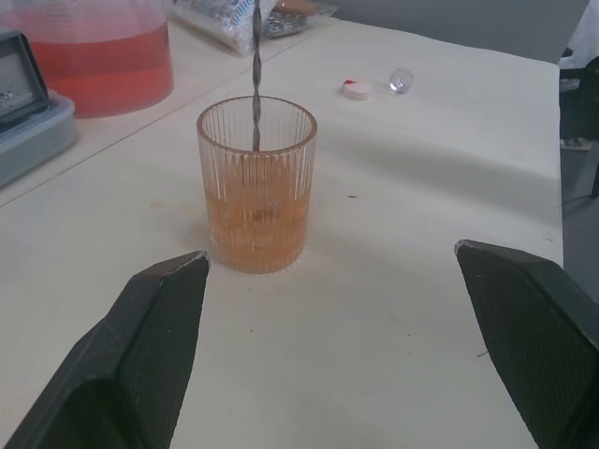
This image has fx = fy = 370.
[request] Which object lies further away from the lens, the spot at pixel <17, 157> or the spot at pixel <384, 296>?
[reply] The spot at pixel <17, 157>
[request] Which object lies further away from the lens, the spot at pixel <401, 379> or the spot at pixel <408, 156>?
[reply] The spot at pixel <408, 156>
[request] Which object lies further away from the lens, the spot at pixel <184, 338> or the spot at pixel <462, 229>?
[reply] The spot at pixel <462, 229>
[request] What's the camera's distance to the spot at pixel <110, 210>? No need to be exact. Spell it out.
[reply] Twenty-eight centimetres
